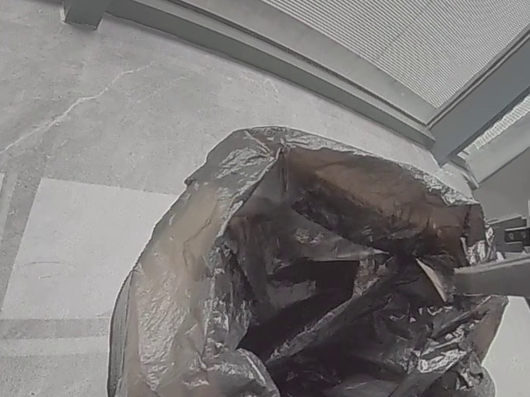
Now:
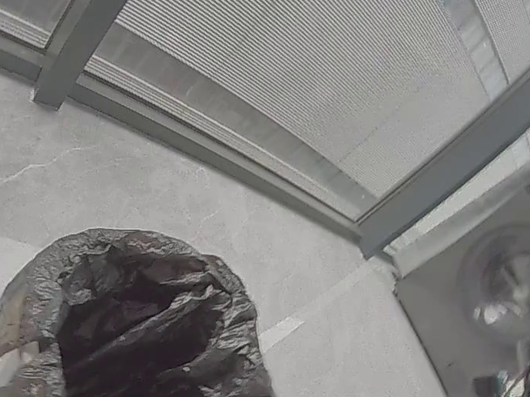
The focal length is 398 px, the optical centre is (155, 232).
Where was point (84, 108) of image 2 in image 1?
[126, 23]
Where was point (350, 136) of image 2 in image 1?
[424, 30]
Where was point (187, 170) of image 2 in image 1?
[253, 84]
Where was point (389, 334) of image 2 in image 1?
hidden
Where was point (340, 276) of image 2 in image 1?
hidden
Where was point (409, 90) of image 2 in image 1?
out of view
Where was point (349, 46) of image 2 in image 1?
out of view
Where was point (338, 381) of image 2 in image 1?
hidden
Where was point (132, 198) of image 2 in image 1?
[205, 124]
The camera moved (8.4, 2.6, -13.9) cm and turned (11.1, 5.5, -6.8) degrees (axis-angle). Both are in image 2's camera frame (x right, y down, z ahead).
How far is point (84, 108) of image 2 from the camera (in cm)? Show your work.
In image 1: (126, 23)
Lens distortion: too large to triangulate
Depth by eye ≈ 96.6 cm
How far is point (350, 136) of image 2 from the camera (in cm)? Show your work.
In image 1: (424, 30)
Lens distortion: too large to triangulate
Depth by eye ≈ 129.3 cm
